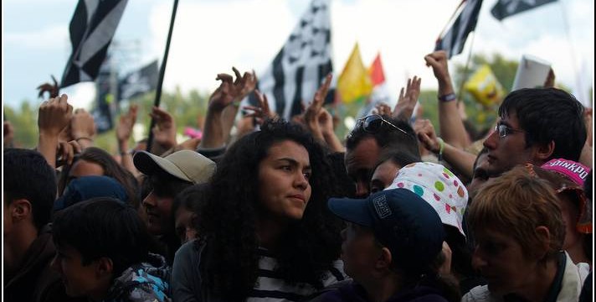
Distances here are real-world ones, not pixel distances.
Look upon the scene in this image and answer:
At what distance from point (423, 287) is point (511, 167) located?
3.83ft

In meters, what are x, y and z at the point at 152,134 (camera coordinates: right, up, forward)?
(-1.06, 0.12, 7.37)

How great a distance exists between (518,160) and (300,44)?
5185mm

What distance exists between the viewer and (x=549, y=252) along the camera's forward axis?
10.6 ft

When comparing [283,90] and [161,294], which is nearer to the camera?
[161,294]

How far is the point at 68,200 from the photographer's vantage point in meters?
5.02

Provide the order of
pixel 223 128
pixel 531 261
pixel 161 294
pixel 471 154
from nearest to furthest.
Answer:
pixel 531 261 → pixel 161 294 → pixel 471 154 → pixel 223 128

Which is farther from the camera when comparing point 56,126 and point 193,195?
point 56,126

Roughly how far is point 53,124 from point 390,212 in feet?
9.06

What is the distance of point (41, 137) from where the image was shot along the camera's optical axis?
5.59 m

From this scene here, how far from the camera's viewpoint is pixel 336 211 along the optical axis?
3.48m

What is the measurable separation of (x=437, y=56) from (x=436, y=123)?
65252 mm

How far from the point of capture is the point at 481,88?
13055 millimetres

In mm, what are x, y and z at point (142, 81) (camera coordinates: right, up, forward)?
(-2477, 1101, 16047)

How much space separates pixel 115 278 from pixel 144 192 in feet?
3.97

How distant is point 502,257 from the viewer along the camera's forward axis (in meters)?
3.23

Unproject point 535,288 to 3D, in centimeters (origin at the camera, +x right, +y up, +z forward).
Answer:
(76, -44, 324)

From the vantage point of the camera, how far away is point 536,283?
3240mm

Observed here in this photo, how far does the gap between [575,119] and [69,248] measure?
224 centimetres

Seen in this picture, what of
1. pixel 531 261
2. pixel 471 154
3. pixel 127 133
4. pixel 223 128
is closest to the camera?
pixel 531 261

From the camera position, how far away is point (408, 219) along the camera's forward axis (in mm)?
3373

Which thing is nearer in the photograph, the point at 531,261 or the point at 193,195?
the point at 531,261

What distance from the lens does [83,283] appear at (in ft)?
13.5
